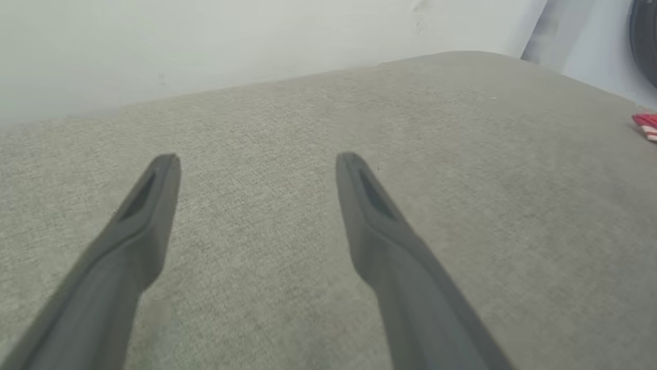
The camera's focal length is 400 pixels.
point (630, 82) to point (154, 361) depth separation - 36 inches
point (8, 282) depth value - 5 inches
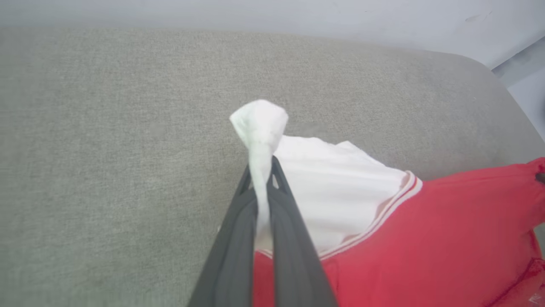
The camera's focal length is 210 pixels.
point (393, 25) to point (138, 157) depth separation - 13 inches
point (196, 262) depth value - 6 inches
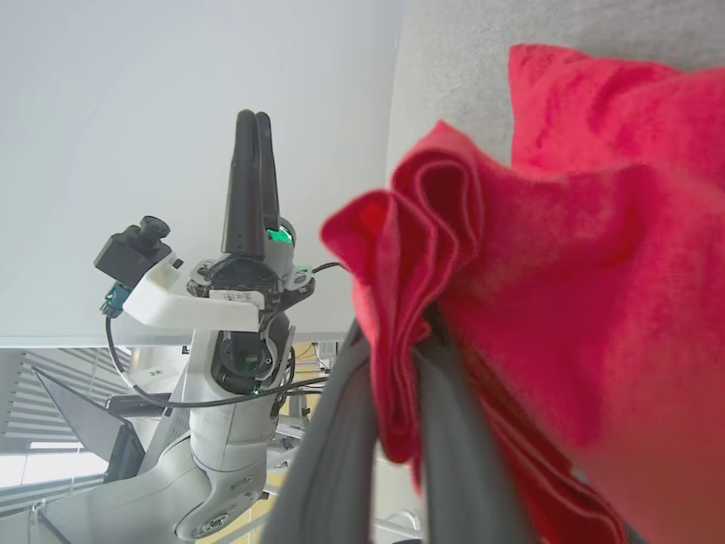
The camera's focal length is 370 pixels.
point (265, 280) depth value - 9 inches
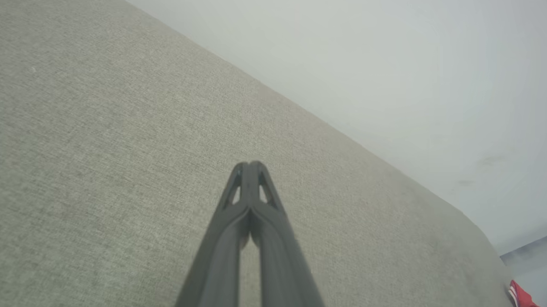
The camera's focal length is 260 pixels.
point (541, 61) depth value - 23 inches
